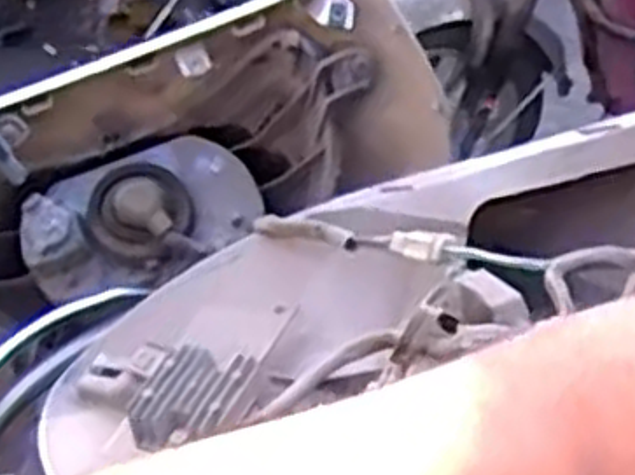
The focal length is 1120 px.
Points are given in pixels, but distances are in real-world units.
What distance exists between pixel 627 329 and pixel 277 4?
53.9 cm

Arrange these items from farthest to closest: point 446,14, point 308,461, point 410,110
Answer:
point 446,14 → point 410,110 → point 308,461

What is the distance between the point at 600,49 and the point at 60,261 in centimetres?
92.9

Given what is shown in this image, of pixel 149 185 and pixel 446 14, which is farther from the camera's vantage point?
pixel 446 14

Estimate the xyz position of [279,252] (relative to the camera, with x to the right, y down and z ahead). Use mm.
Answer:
(-25, 10, 732)

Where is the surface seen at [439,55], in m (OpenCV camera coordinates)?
(0.161, -0.242, 1.508)

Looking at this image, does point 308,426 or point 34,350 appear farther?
point 34,350

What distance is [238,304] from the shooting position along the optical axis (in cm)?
70.9

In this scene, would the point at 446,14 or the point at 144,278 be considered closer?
the point at 144,278

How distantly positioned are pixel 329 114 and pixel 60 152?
212 mm

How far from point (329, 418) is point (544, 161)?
0.424m

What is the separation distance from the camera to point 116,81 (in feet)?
2.750

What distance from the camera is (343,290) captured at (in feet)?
2.235

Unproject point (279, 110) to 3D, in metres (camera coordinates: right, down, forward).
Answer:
(-0.029, -0.096, 0.855)

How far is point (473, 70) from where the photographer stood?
4.593 ft

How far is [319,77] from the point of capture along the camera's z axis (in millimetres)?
783

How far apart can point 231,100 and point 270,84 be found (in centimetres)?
3.4

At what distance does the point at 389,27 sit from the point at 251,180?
0.170m

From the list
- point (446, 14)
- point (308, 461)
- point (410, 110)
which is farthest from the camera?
point (446, 14)

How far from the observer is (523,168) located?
2.260ft

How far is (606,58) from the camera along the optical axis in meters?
1.505

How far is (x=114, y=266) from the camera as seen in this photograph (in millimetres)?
829

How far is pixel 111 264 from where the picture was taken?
0.828 m
